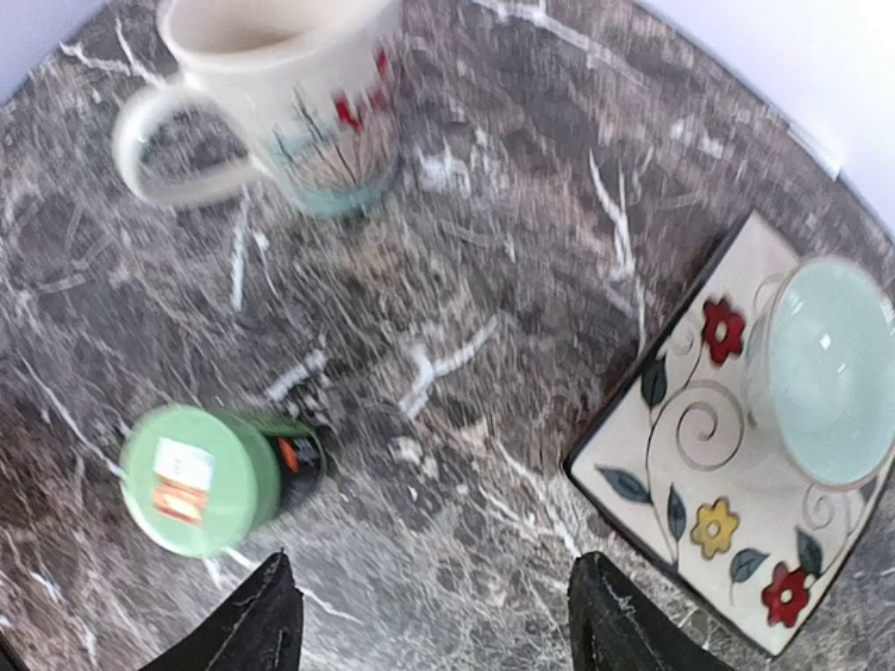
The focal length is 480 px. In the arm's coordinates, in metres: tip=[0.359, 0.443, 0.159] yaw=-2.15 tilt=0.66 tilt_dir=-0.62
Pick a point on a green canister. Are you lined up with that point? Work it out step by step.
Green canister: at (210, 475)
Spot straight below the gripper: (427, 498)
Offset right in the picture ≈ -0.069 m
Offset up in the picture ≈ 0.017 m
Picture right, in the arm's axes = (cos(yaw), sin(yaw)) = (cos(-2.15), sin(-2.15)) = (-0.547, -0.837)
Picture up, in the arm's axes = (-sin(yaw), cos(yaw)) = (0.837, -0.547)
Move = offset right × picture right + offset up × picture up = -0.069 × (-0.547, -0.837) + 0.017 × (0.837, -0.547) = (0.052, 0.048) m
Target = tip + move = (0.359, 0.443) + (0.052, 0.048) = (0.411, 0.491) m
Distance to move = √(0.052² + 0.048²) = 0.071 m
Lined up (within 0.02 m)? 0.071 ≥ 0.02, so no
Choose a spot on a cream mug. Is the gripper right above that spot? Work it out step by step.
Cream mug: at (297, 73)
Spot straight below the gripper: (427, 498)
Offset right in the picture ≈ -0.044 m
Offset up in the picture ≈ 0.147 m
Picture right, in the arm's axes = (cos(yaw), sin(yaw)) = (cos(-2.15), sin(-2.15)) = (-0.547, -0.837)
Picture up, in the arm's axes = (-sin(yaw), cos(yaw)) = (0.837, -0.547)
Move = offset right × picture right + offset up × picture up = -0.044 × (-0.547, -0.837) + 0.147 × (0.837, -0.547) = (0.147, -0.044) m
Target = tip + move = (0.359, 0.443) + (0.147, -0.044) = (0.506, 0.399) m
Distance to move = √(0.147² + (-0.044)²) = 0.153 m
Lined up (within 0.02 m)? 0.153 ≥ 0.02, so no
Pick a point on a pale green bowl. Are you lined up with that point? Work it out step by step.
Pale green bowl: at (825, 357)
Spot straight below the gripper: (427, 498)
Offset right in the picture ≈ 0.219 m
Offset up in the picture ≈ 0.062 m
Picture right, in the arm's axes = (cos(yaw), sin(yaw)) = (cos(-2.15), sin(-2.15)) = (-0.547, -0.837)
Picture up, in the arm's axes = (-sin(yaw), cos(yaw)) = (0.837, -0.547)
Move = offset right × picture right + offset up × picture up = 0.219 × (-0.547, -0.837) + 0.062 × (0.837, -0.547) = (-0.068, -0.217) m
Target = tip + move = (0.359, 0.443) + (-0.068, -0.217) = (0.291, 0.226) m
Distance to move = √((-0.068)² + (-0.217)²) = 0.227 m
Lined up (within 0.02 m)? 0.227 ≥ 0.02, so no
